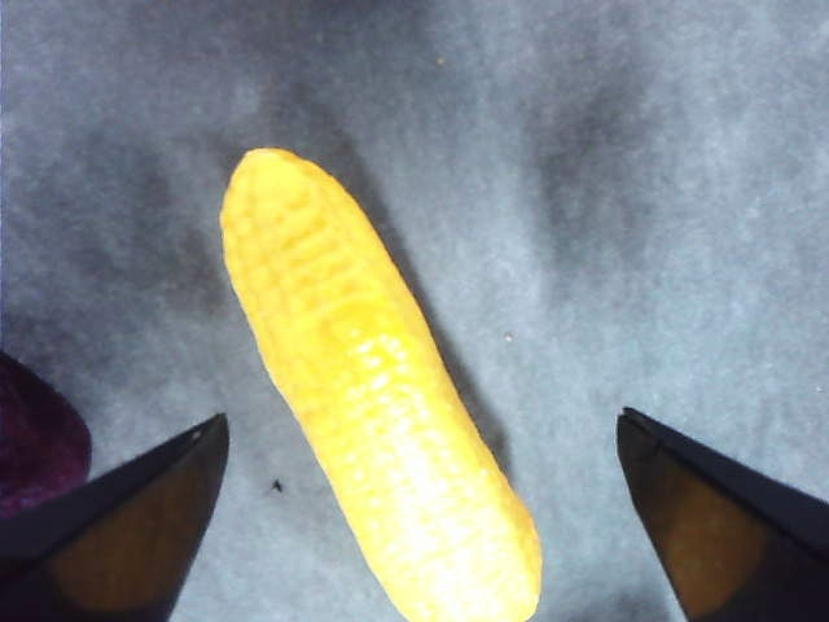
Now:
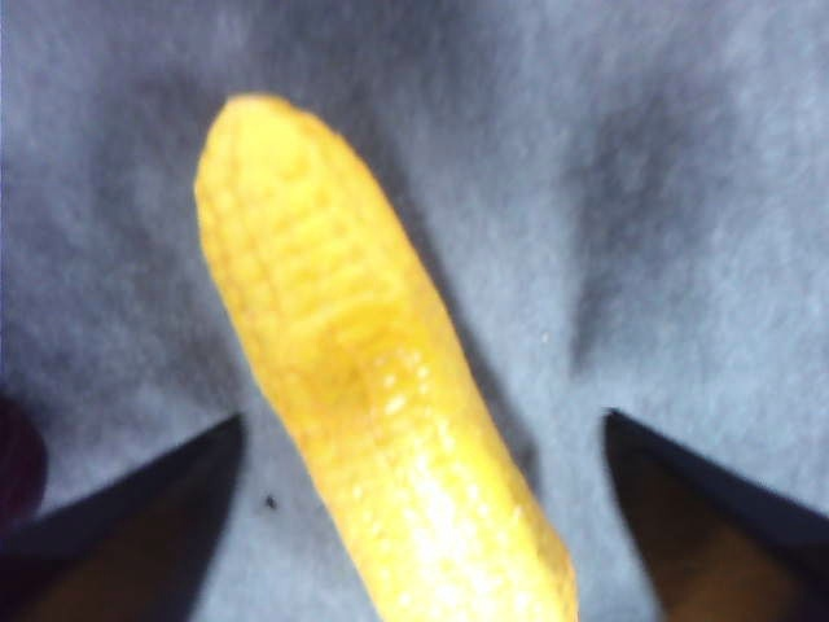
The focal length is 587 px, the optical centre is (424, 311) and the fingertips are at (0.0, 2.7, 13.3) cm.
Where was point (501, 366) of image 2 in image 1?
[472, 364]
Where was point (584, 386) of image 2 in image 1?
[544, 381]
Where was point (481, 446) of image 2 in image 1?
[451, 417]
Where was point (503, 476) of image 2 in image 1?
[470, 443]
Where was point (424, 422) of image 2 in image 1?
[403, 396]
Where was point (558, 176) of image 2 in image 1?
[512, 207]
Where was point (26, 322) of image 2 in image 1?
[75, 330]
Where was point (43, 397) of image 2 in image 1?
[87, 394]
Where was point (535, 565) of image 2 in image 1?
[499, 518]
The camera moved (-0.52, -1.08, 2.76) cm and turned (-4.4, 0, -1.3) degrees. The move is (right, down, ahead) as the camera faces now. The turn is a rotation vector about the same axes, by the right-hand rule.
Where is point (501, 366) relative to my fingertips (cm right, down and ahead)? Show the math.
Same point in image 1: (472, 364)
Lens distortion: small
Without the rotation = (472, 364) rotated by (4.4, 0, 1.3) degrees = (471, 320)
Shift in y = 320 - 366 = -46 px
Pixels from centre = 320 - 311 = 9 px
Depth = (focal length * move down - pixels from centre * move ahead) / shift = (587 * (-1.08) - 9 * 2.76) / (-46) = (-633.96 - 24.84) / (-46) = -658.8 / (-46) = 14.3 cm
Right of the camera = (x - centre x) * depth / focal length = (501 - 424) * 14.3 / 587 = 1.9 cm
Down from the camera = (y - centre y) * depth / focal length = (366 - 311) * 14.3 / 587 = 1.3 cm
Offset = (right, down, depth) - fingertips = (1.9, 1.3, 14.3) - (0.0, 2.7, 13.3) = (1.9, -1.4, 1.0) cm
Would closing now pinch that exact spot? maybe
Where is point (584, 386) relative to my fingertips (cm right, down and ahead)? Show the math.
Same point in image 1: (544, 381)
Lens distortion: small
Without the rotation = (544, 381) rotated by (4.4, 0, 1.3) degrees = (542, 338)
Shift in y = 338 - 386 = -48 px
Pixels from centre = 338 - 311 = 27 px
Depth = (focal length * move down - pixels from centre * move ahead) / shift = (587 * (-1.08) - 27 * 2.76) / (-48) = (-633.96 - 74.52) / (-48) = -708.48 / (-48) = 14.8 cm
Right of the camera = (x - centre x) * depth / focal length = (584 - 424) * 14.8 / 587 = 4.0 cm
Down from the camera = (y - centre y) * depth / focal length = (386 - 311) * 14.8 / 587 = 1.9 cm
Offset = (right, down, depth) - fingertips = (4.0, 1.9, 14.8) - (0.0, 2.7, 13.3) = (4.0, -0.8, 1.5) cm
Would closing now pinch that exact spot? no
